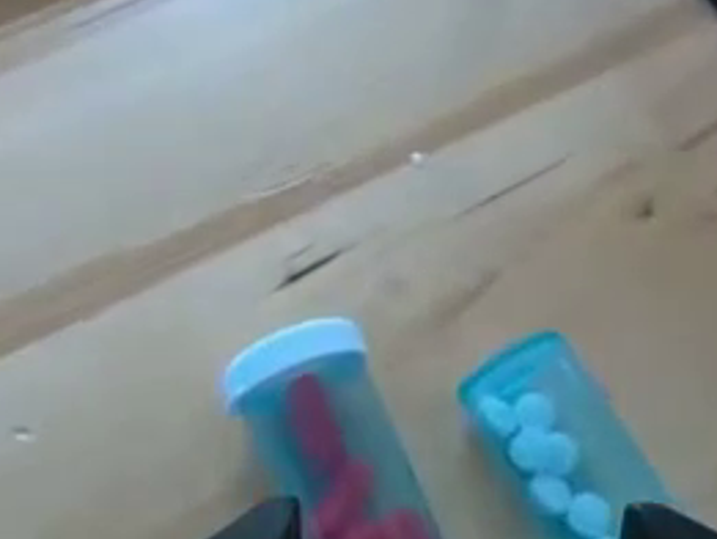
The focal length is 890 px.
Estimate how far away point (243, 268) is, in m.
0.169
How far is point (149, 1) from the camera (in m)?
0.188
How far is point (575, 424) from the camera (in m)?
0.157
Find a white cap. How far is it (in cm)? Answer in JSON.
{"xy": [320, 339], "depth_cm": 15.9}
